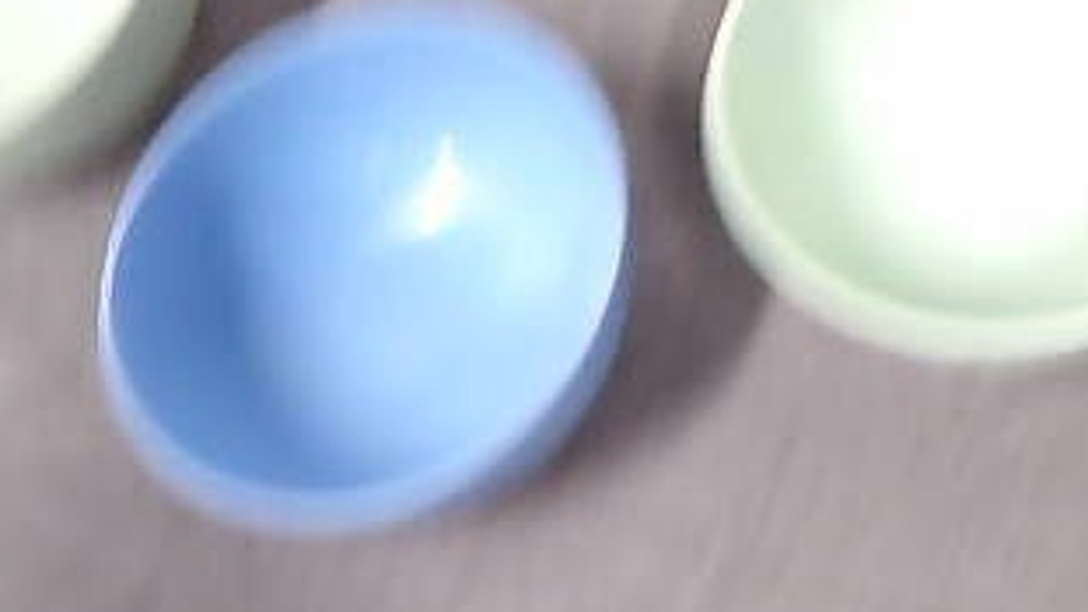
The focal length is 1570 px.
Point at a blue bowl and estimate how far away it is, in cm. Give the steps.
Pixel: (369, 246)
Edges: (106, 264), (624, 264)
Span in pixels = 624 - 106 = 518 px
Actual span ≈ 13.4 cm
Depth = focal length × actual span / span in pixels = 1570 × 13.4 / 518 = 40.6 cm
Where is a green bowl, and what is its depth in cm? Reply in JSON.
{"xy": [1030, 71], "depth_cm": 39.7}
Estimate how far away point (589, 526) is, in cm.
39.7
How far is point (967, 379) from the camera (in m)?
0.382
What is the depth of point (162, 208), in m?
0.408
